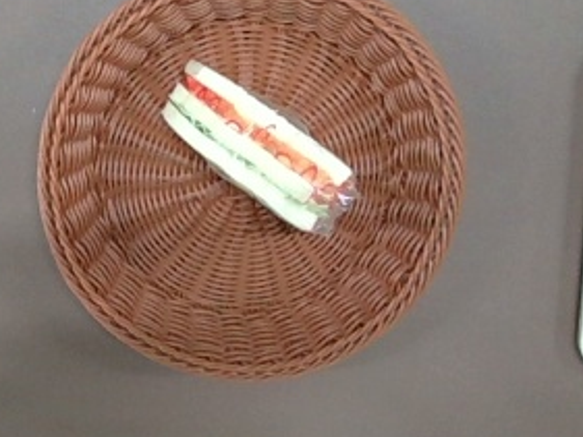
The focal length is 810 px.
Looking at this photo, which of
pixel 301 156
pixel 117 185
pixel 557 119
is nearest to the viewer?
pixel 301 156

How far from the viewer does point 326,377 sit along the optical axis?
0.650 metres

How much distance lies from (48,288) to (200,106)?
19.0 cm

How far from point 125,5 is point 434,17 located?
0.745ft

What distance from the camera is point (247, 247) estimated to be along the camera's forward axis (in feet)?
1.991

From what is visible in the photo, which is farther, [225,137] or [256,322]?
[256,322]

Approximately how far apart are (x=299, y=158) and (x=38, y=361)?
27.9 centimetres

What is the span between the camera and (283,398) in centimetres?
64.9

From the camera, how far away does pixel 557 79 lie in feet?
2.058

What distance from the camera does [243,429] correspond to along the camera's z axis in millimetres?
649

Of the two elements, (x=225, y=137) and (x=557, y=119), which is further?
(x=557, y=119)

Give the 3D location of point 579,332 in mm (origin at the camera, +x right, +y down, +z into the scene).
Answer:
(223, 90, 669)

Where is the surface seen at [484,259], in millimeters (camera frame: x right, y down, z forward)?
(146, 33, 648)

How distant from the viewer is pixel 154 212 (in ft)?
1.942

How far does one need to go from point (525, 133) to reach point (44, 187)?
0.357 meters

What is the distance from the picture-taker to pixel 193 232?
23.57 inches

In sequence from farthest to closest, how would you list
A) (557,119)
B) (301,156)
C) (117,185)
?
1. (557,119)
2. (117,185)
3. (301,156)

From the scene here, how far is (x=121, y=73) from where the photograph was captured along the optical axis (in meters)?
0.558

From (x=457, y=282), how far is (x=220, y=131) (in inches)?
9.29

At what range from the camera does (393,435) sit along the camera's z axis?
66.8 centimetres

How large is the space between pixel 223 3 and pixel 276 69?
63mm

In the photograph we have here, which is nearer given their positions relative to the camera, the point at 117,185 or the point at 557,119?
the point at 117,185

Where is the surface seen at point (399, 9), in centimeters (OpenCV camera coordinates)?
(7.5, -15.1, 60.1)
